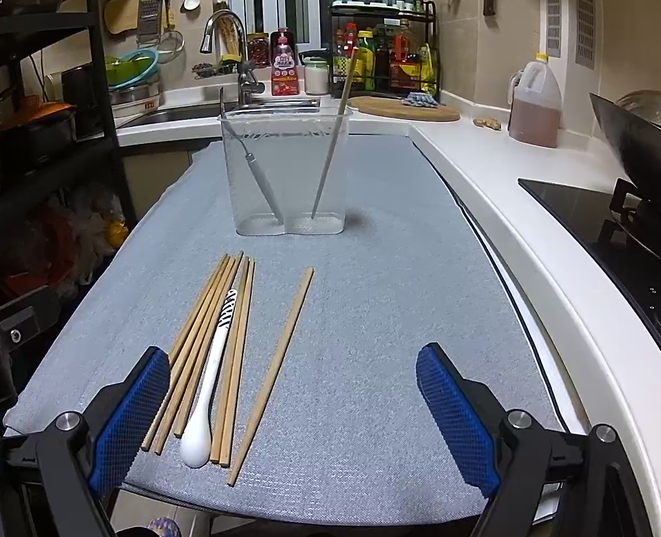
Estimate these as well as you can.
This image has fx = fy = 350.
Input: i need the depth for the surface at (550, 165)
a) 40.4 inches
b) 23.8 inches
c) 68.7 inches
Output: b
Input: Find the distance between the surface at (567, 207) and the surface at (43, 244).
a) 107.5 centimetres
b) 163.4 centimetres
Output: a
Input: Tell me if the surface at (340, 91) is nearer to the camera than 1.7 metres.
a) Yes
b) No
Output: a
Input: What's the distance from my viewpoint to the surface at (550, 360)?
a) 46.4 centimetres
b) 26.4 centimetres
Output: b
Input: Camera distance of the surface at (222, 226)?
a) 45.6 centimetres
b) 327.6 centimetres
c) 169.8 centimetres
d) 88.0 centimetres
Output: a
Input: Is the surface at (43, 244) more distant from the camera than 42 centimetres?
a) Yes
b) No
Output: a
